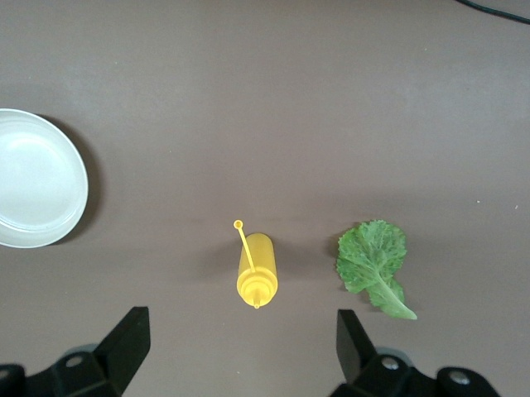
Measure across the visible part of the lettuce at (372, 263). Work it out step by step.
Physical span ≈ 13.9 cm
Edges: (367, 223), (378, 307)
Span in the image = √((378 - 367)² + (307 - 223)²) = 85 px
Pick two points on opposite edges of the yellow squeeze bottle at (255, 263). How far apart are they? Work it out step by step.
Physical span ≈ 4.3 cm
Edges: (240, 264), (274, 262)
Span in the image = √((274 - 240)² + (264 - 262)²) = 34 px
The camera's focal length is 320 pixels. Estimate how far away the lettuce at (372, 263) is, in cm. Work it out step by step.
Distance from the camera = focal length · physical span / span in the image = 320 · 13.9 / 85 = 52.3 cm
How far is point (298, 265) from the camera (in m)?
0.516
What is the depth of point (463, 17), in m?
0.449
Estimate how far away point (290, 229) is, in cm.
50.3
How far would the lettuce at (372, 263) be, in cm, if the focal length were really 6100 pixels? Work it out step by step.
Distance from the camera = focal length · physical span / span in the image = 6100 · 13.9 / 85 = 997.5 cm
